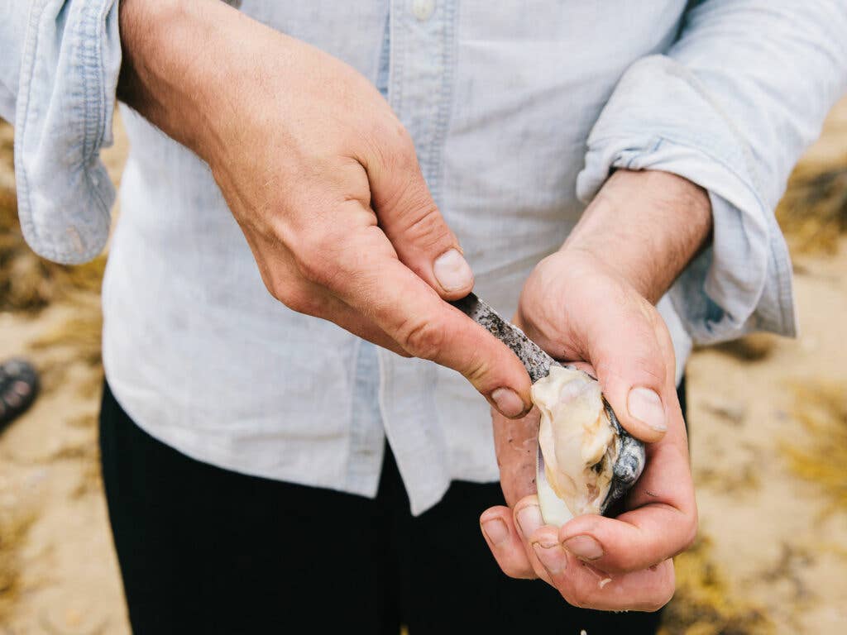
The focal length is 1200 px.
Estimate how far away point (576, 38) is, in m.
0.47
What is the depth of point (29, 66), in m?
0.43
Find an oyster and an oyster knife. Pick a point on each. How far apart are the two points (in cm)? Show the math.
Oyster: at (581, 448), depth ≈ 43.1 cm
Oyster knife: at (507, 336), depth ≈ 44.4 cm
Difference in the image plane ≈ 4.8 cm
Depth difference = 44.4 - 43.1 = 1.3 cm
Straight-line distance = √(difference in the image plane² + depth difference²) = √(4.8² + 1.3²) = 5.0 cm
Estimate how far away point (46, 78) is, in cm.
42.8
